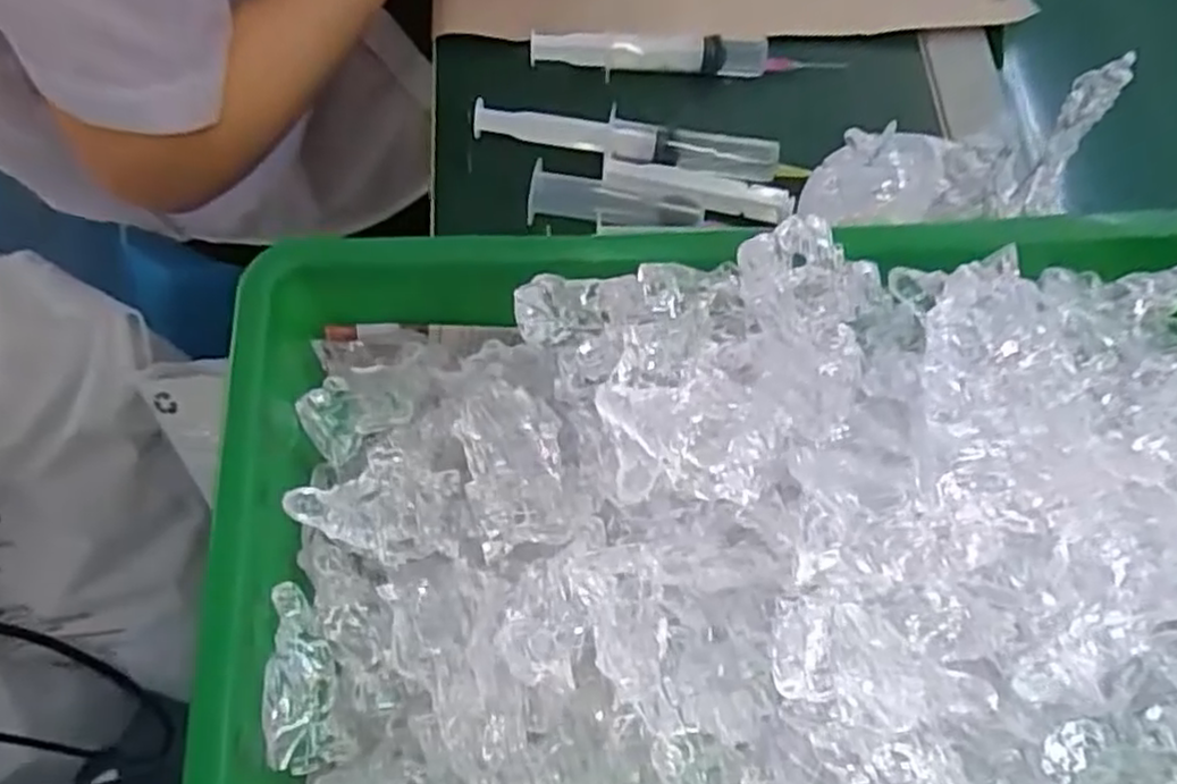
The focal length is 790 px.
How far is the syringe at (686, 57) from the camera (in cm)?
46.7
